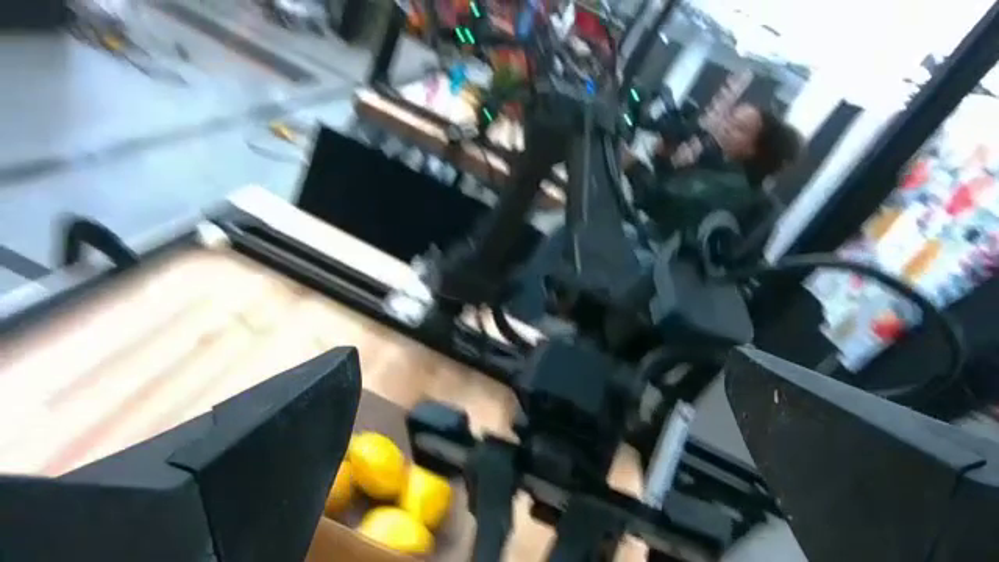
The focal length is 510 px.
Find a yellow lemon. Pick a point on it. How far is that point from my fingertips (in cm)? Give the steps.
Where the fingertips would meet: at (549, 374), depth ≈ 11.0 cm
Yellow lemon: at (425, 500), depth ≈ 49.6 cm
Forward = object depth - fingertip depth = 49.6 - 11.0 = 38.6 cm
Right of the fingertips ≈ -8.6 cm
Down from the fingertips ≈ 19.2 cm
Total distance = sqrt(forward^2 + right^2 + down^2) = sqrt(38.6^2 + (-8.6)^2 + 19.2^2) = 44.0 cm
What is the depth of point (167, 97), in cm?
295.7
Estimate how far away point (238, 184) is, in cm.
253.8
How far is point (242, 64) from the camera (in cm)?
387.4
